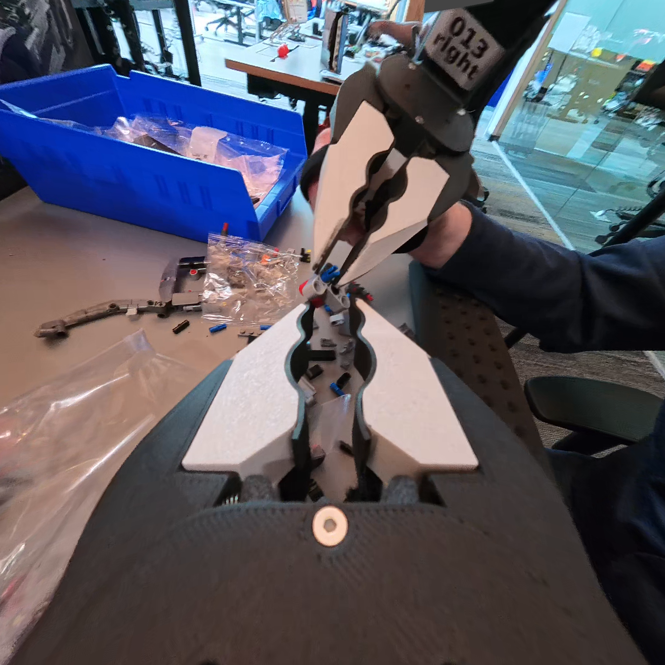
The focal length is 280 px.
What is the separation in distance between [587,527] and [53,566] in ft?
1.41

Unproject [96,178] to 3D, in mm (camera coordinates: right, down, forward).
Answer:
(-251, -164, 297)

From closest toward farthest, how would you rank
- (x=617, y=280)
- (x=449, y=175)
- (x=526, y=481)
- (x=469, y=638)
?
(x=469, y=638) < (x=526, y=481) < (x=449, y=175) < (x=617, y=280)

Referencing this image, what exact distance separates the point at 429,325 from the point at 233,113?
407mm

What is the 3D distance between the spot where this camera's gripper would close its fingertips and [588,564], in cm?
12.5

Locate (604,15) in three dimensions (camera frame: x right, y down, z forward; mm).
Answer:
(2650, -3092, 2717)

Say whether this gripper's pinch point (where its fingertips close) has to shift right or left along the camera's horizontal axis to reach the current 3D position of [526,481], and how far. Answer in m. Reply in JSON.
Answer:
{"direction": "right", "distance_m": 0.041}

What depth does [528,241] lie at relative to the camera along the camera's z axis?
0.30 metres

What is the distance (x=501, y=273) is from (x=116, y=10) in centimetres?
323.7

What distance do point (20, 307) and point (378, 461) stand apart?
0.35 metres

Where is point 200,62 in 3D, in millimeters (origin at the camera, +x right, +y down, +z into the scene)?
(-1650, -3386, 3494)

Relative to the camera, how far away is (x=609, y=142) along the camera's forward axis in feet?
10.46

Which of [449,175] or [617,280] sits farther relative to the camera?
[617,280]

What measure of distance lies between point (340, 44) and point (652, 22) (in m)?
3.49

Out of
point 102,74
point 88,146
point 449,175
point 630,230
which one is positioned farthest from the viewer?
point 630,230

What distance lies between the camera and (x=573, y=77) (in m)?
3.11

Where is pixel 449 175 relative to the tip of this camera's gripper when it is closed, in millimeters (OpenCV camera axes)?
(70, -78, 15)

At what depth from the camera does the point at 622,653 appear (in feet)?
0.13

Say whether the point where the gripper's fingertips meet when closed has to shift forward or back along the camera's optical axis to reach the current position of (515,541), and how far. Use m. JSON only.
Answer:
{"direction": "back", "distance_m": 0.101}

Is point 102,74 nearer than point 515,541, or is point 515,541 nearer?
point 515,541

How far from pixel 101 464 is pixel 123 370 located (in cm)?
7.3

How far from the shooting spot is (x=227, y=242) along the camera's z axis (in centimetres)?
27.4

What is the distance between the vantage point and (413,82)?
16.9 centimetres

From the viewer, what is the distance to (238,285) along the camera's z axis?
0.911ft

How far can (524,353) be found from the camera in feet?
4.36

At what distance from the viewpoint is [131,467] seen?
0.06 meters

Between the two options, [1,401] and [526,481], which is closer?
[526,481]
